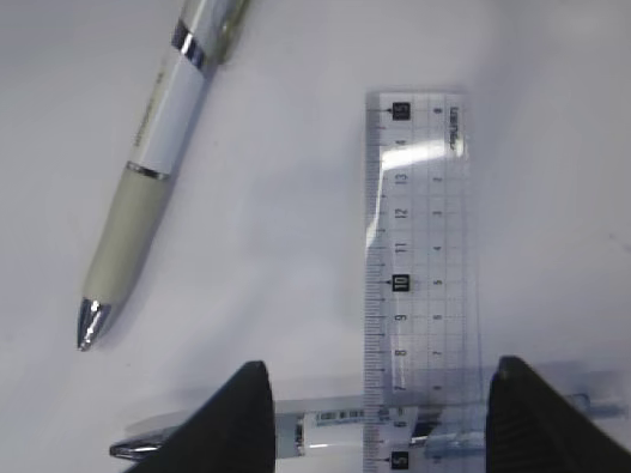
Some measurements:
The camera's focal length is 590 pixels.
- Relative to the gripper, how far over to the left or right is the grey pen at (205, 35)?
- Measured left/right from the fingertips, the grey pen at (205, 35) sits 45mm left.
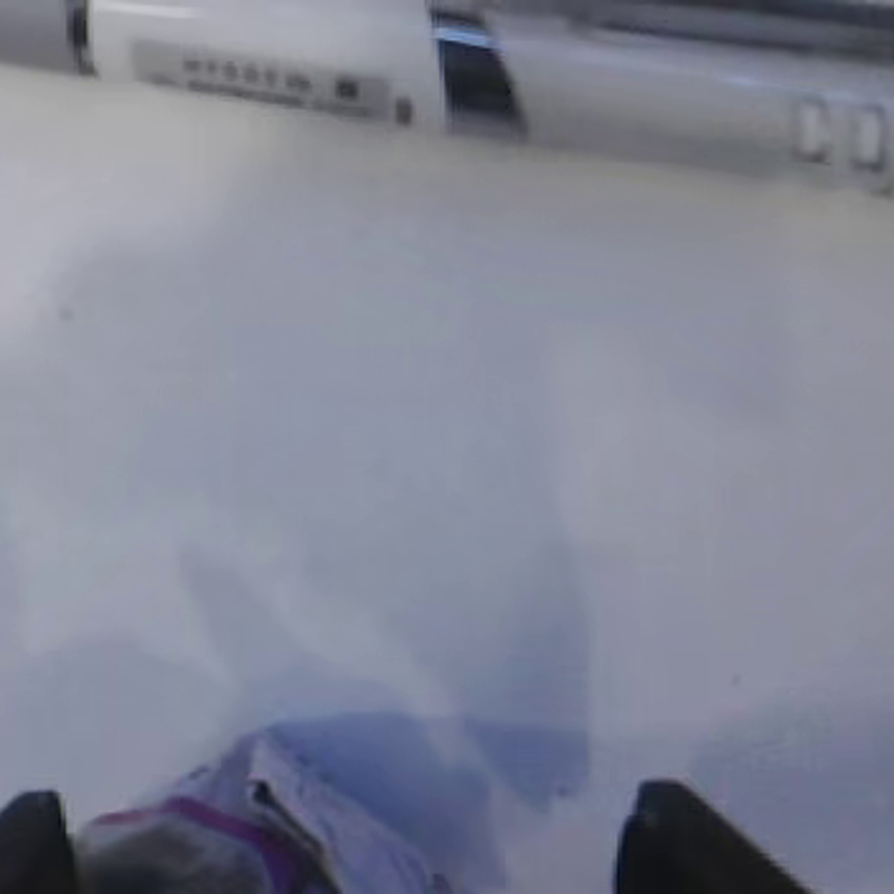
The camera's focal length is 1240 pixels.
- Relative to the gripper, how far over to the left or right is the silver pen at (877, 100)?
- Measured left/right from the fingertips, the silver pen at (877, 100) sits 47mm right.
